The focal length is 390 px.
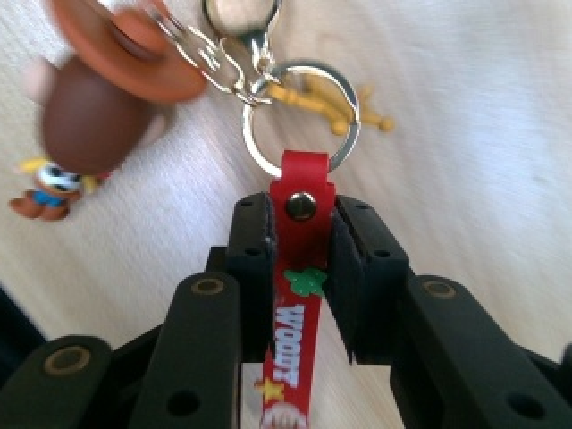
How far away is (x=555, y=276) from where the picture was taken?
145mm

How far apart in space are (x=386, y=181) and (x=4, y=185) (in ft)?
0.442

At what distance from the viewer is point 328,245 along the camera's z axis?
0.099 metres

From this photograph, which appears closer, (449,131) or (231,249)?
(231,249)

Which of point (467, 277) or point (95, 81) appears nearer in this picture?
point (95, 81)

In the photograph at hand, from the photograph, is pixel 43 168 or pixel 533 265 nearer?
pixel 43 168

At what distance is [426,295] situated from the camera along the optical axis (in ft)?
0.233

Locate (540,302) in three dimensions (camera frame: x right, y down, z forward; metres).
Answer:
(0.095, 0.033, 0.149)

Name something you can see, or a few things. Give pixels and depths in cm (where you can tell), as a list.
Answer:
- gold charm (331,102): 10.4 cm
- silver key ring (301,115)
- red strap (301,260): 10.0 cm
- brown hat (133,61): 9.7 cm

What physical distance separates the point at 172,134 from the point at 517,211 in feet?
0.400

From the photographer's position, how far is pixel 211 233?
0.137 m

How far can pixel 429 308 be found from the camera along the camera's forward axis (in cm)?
6.8

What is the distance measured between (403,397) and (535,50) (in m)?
0.111

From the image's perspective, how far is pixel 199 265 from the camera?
0.140 m

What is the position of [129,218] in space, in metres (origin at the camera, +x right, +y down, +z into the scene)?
(-0.055, 0.002, 0.135)

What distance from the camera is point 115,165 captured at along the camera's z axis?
116mm

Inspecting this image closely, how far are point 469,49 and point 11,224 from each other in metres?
0.166

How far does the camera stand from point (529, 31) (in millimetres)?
120
